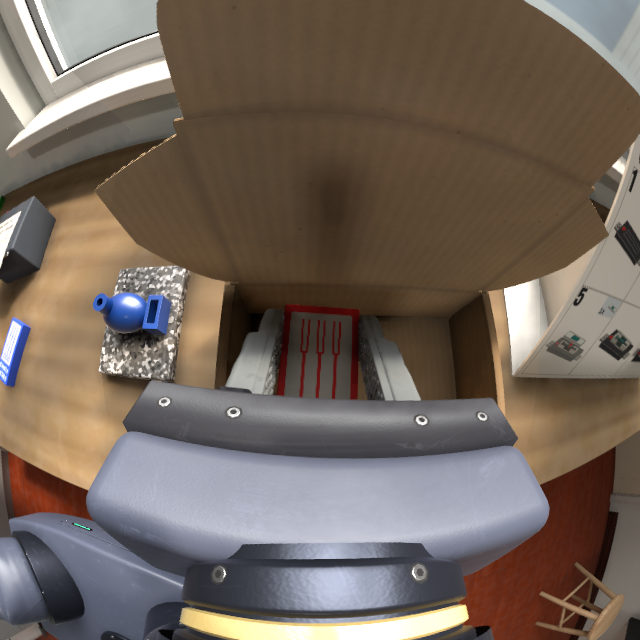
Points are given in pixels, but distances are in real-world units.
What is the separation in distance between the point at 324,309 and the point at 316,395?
0.049 meters

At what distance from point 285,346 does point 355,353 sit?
0.039m

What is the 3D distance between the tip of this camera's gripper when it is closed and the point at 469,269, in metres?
0.126

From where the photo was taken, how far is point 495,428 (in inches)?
2.60

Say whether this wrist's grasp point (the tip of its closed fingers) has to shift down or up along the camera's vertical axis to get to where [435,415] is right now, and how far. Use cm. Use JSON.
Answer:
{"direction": "down", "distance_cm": 2.3}

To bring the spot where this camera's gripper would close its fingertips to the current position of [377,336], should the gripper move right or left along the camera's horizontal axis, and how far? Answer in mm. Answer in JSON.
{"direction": "right", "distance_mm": 28}

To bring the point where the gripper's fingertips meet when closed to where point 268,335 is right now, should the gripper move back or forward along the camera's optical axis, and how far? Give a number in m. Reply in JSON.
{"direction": "back", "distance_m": 0.035}

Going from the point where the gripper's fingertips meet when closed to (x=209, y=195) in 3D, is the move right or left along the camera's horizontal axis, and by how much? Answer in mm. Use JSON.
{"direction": "left", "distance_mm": 56}

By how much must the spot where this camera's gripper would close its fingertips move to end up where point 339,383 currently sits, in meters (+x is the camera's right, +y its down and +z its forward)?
(0.010, 0.030, -0.016)

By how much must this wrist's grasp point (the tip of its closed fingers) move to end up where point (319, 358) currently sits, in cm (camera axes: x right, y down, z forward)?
(-0.1, 1.7, -1.2)

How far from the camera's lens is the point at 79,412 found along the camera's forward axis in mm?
238

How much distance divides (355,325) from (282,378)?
0.166 ft

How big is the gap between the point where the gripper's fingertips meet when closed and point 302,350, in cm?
2.0

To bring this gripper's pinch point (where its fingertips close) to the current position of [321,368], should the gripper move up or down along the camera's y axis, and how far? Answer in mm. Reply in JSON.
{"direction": "down", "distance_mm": 22}

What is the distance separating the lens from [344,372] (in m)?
0.150

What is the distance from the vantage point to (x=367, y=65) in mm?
64

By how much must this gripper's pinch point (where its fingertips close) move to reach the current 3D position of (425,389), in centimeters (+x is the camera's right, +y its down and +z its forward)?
(10.9, 6.8, 10.8)

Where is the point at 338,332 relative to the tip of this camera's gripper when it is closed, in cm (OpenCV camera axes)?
(1.0, 0.3, -0.7)

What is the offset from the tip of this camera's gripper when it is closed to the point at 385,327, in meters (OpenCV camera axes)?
(0.069, 0.004, 0.127)

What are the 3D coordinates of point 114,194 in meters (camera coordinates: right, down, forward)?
(-0.110, -0.067, 0.111)
